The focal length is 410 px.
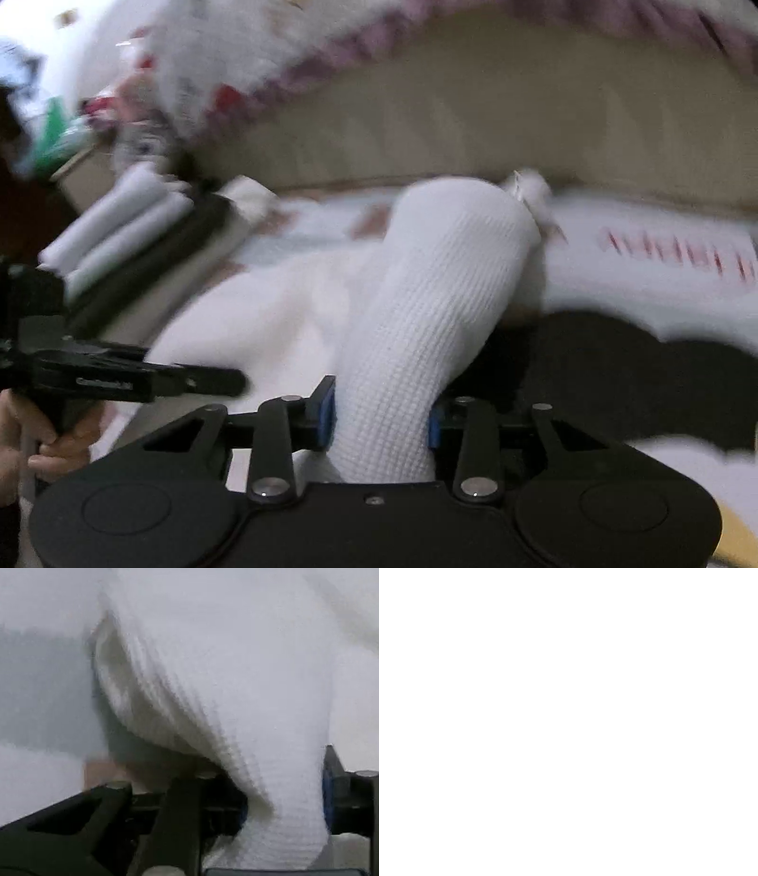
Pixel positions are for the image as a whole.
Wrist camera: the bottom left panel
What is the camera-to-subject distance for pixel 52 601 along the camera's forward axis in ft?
0.703

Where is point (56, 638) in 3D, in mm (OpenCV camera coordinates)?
(-70, -40, 204)

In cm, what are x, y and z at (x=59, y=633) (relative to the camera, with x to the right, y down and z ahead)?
(-6.9, -4.3, 20.5)

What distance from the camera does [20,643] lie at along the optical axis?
0.647 ft

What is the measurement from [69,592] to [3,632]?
4.5 cm

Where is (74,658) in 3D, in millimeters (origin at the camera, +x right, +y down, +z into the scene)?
(-58, -30, 200)

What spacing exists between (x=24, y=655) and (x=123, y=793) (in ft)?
0.409

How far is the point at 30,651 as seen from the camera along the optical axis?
0.644 ft

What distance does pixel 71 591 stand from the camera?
0.724 ft

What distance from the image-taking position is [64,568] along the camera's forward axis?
0.746 feet

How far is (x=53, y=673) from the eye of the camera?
0.636 ft

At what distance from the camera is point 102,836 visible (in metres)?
0.083

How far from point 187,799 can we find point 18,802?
9.7 cm

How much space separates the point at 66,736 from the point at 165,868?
12.1 cm

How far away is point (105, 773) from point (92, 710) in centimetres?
3.1

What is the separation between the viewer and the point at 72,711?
0.613ft

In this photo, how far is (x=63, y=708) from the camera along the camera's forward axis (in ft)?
0.612
